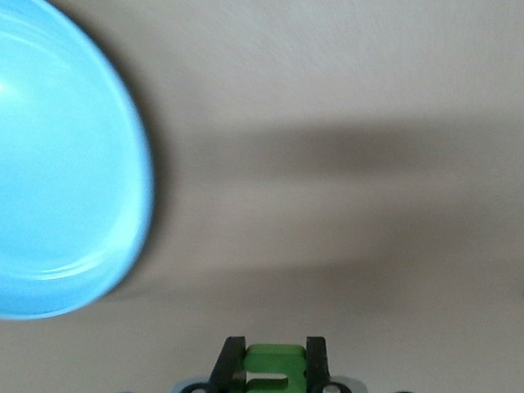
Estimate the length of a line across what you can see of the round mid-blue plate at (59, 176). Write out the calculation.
Physical span ~ 17.5 cm
Edges: (58, 11), (58, 314)
Apparent span = 314 - 11 = 303 px
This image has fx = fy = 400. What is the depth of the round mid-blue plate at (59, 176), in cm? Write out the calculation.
Depth = focal length * physical span / apparent span = 400 * 17.5 / 303 = 23.1 cm
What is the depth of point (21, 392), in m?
0.303
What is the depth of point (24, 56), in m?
0.219
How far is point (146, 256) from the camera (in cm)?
26.0
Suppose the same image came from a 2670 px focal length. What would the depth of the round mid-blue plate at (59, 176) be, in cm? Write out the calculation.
Depth = focal length * physical span / apparent span = 2670 * 17.5 / 303 = 154.2 cm
